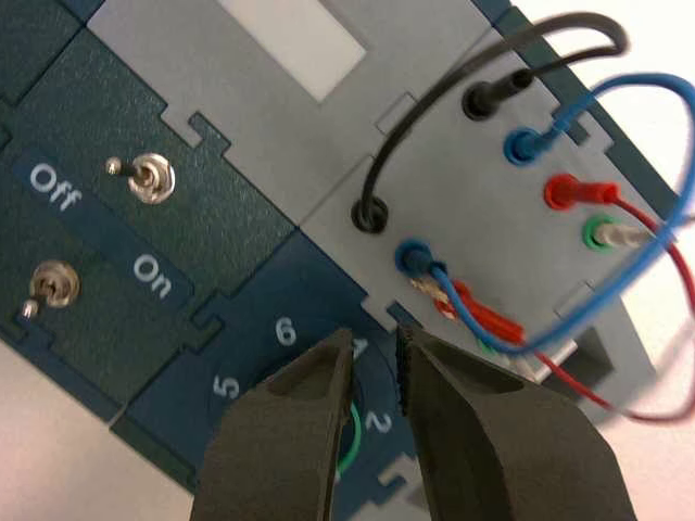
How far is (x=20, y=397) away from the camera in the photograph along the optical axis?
0.879 feet

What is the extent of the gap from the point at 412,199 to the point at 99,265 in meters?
0.118

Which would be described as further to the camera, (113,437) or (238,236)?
(113,437)

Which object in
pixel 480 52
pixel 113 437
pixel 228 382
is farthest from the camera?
pixel 113 437

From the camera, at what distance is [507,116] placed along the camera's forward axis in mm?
168

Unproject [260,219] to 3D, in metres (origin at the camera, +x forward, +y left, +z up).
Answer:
(0.171, 0.032, 0.015)

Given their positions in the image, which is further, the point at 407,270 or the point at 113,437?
the point at 113,437

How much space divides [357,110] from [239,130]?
4.3cm

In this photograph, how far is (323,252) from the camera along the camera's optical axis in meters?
0.174

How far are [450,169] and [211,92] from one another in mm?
90

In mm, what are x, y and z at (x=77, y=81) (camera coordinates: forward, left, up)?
(159, 94, 62)

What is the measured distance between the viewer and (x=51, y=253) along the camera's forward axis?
0.169 m

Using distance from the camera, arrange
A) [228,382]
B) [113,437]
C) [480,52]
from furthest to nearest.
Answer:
[113,437], [228,382], [480,52]

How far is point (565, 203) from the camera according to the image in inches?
6.68

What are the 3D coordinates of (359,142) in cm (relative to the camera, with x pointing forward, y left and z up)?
(16.7, -0.5, 4.3)

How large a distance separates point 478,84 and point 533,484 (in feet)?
0.449

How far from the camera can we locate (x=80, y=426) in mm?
272

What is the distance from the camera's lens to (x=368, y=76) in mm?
163

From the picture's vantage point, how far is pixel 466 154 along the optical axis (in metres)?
0.170

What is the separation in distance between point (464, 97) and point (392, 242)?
0.058 m

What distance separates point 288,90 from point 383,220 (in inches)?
2.27

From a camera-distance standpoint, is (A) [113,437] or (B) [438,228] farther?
(A) [113,437]

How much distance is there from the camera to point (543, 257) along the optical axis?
17.8cm
